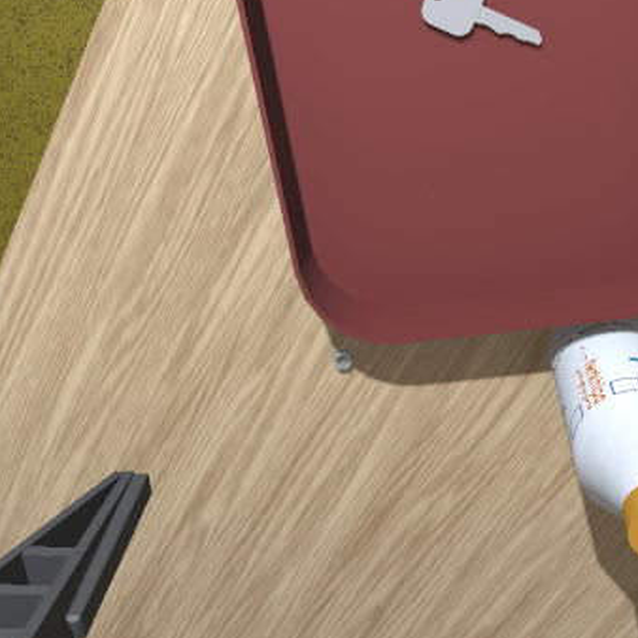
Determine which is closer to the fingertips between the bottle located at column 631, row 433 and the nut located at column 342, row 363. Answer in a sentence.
Of the nut located at column 342, row 363 and the bottle located at column 631, row 433, the fingertips are closer to the bottle.
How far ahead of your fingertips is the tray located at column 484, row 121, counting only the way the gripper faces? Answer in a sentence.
The gripper's remaining advance to be level with the tray located at column 484, row 121 is 297 millimeters.
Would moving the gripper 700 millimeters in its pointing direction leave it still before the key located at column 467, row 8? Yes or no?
No
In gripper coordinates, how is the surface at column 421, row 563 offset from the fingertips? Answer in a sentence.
In the end effector's own frame, reaching the surface at column 421, row 563 takes a move of 9 millimeters left, 295 millimeters down and 293 millimeters forward.
